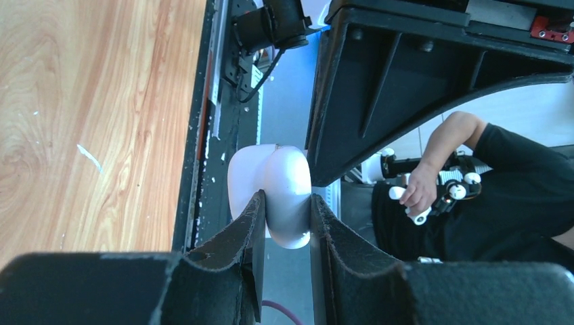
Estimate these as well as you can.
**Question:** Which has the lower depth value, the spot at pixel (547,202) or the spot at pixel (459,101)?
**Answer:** The spot at pixel (459,101)

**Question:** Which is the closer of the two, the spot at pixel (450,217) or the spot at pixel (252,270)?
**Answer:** The spot at pixel (252,270)

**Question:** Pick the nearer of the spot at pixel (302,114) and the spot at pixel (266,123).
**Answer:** The spot at pixel (266,123)

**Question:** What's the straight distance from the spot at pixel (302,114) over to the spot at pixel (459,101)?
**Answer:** 62.1 cm

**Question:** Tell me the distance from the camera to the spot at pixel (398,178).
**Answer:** 104.7 cm

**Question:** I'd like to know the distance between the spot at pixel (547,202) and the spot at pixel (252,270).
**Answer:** 102.2 cm

